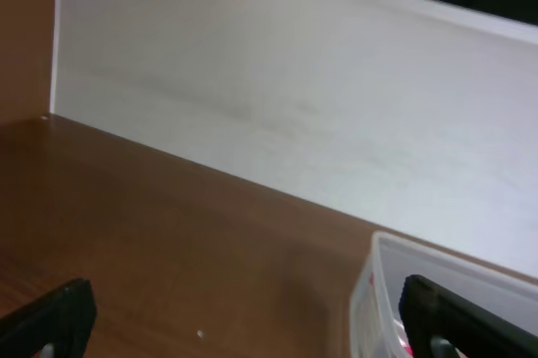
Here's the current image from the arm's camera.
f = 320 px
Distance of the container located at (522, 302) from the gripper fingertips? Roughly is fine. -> about 41 centimeters
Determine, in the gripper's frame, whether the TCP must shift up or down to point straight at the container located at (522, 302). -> down
